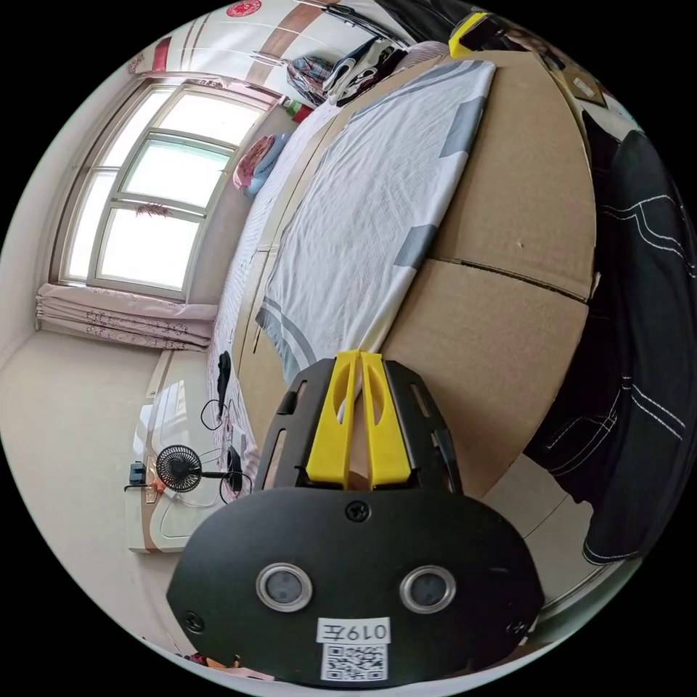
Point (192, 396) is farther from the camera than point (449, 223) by one hundred forty-seven centimetres.
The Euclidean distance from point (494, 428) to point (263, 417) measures fifty-two centimetres.
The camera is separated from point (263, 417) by fifty centimetres.
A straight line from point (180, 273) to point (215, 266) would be sixty-six centimetres long.
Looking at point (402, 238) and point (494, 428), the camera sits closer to point (494, 428).
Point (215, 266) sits two hundred sixteen centimetres from the camera.
